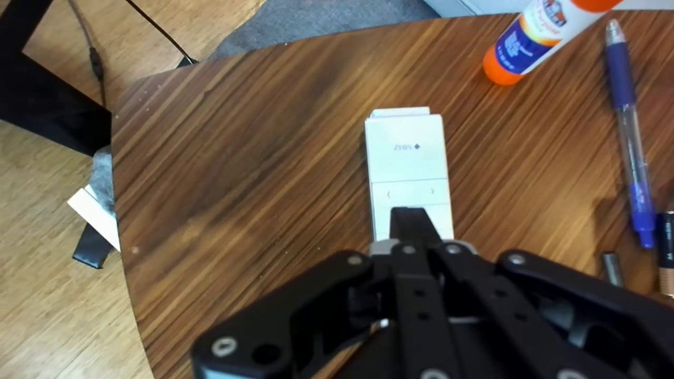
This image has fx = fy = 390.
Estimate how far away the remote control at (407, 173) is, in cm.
21.7
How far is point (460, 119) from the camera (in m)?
0.233
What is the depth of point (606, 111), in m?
0.238
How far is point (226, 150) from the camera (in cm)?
22.3
